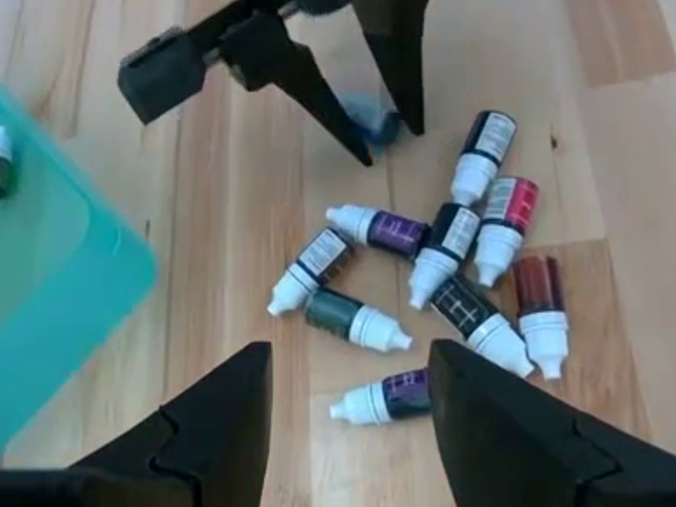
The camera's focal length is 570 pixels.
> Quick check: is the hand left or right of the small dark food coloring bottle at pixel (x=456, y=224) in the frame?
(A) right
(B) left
(B) left
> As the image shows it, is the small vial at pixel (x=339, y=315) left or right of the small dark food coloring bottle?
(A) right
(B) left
(B) left
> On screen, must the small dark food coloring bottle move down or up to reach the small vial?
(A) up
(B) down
(B) down
